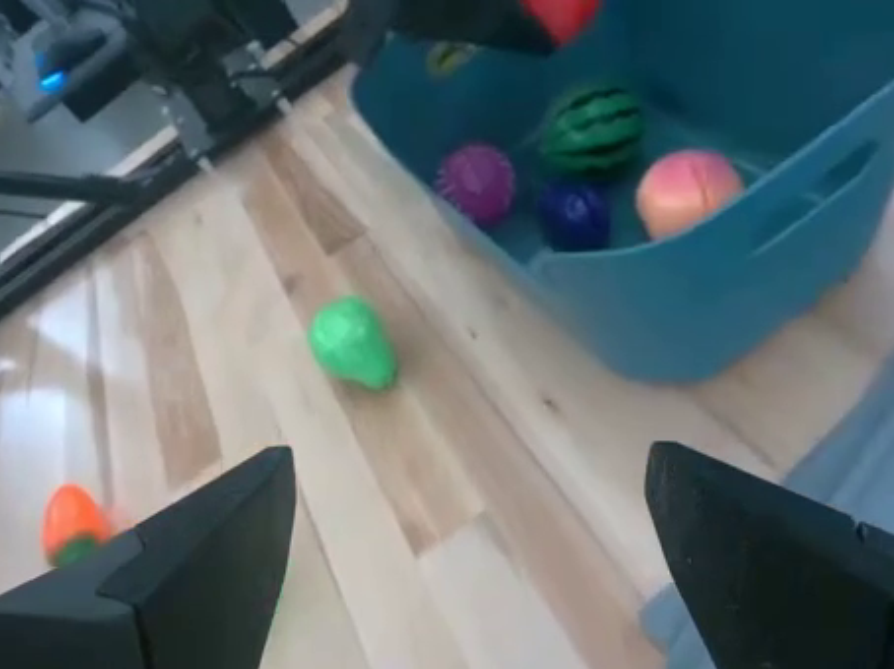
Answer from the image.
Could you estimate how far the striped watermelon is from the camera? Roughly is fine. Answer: 38 cm
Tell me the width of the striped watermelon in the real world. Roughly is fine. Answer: 6 cm
